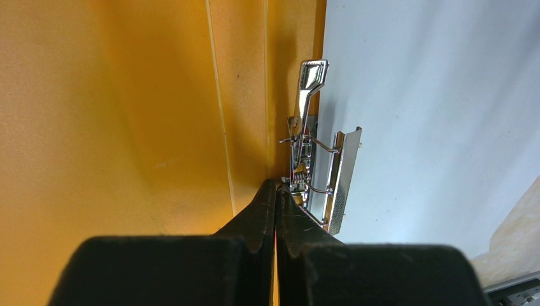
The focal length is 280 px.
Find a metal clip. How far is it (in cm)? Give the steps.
Location: (302, 122)
Opposite edges: (289, 138), (356, 153)
Size in the image = √((356 − 289)² + (153 − 138)²) = 69 px
True size ≈ 3.3 cm
Distance = focal length × true size / size in the image = 280 × 3.3 / 69 = 13.4 cm
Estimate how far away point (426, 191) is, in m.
0.21
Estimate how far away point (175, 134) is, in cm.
11.4
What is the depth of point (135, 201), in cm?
12.4
